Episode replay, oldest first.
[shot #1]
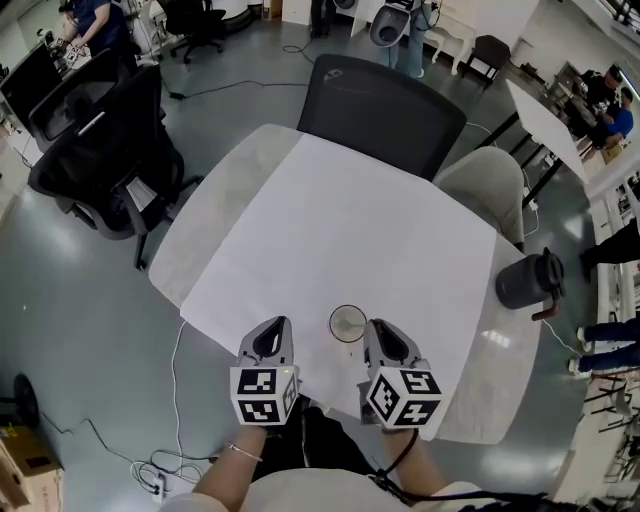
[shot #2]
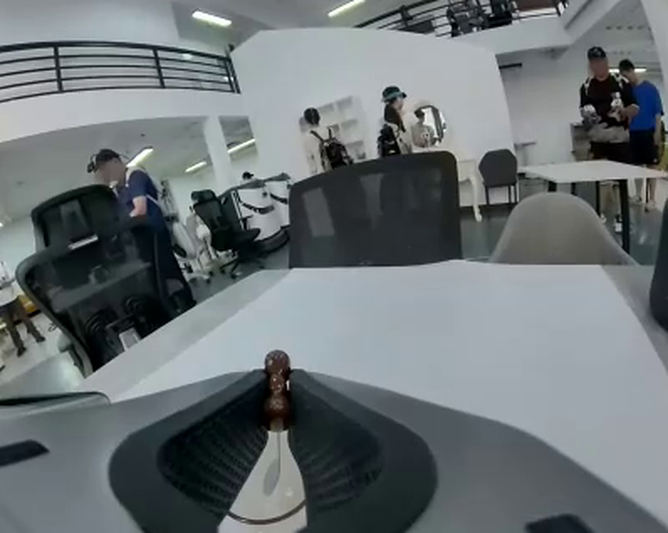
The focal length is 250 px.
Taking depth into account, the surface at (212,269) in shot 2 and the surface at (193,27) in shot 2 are 4.72 meters apart.
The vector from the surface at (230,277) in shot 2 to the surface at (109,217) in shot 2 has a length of 2.34 meters.
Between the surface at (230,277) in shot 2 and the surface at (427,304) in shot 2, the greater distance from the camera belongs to the surface at (230,277) in shot 2.
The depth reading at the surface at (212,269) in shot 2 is 3.27 meters.
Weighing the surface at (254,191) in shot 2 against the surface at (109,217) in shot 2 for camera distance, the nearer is the surface at (109,217) in shot 2.
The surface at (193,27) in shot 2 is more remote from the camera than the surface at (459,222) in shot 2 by 2.66 meters.
